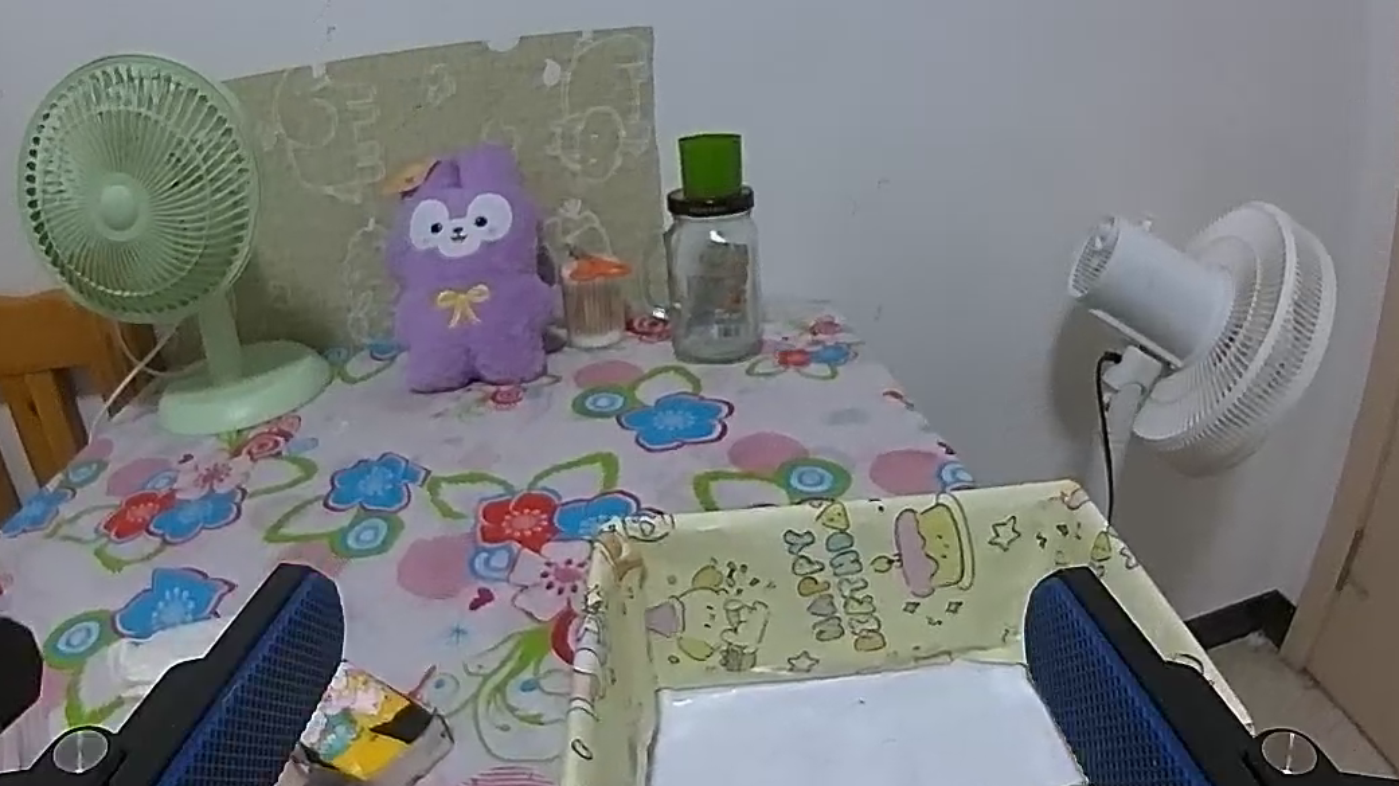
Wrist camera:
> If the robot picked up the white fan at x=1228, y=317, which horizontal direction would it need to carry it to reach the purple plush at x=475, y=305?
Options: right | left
left
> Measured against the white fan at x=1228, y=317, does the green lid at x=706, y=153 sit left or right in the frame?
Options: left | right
left
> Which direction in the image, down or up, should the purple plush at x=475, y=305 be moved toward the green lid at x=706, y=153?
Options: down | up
up
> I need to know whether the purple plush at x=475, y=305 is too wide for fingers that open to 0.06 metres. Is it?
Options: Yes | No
Yes
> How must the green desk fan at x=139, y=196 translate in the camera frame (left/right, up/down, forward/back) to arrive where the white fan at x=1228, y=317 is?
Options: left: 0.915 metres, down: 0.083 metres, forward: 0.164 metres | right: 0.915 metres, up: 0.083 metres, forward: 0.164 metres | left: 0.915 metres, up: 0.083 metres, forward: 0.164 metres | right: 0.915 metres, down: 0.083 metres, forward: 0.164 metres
right: 0.915 metres, down: 0.083 metres, forward: 0.164 metres
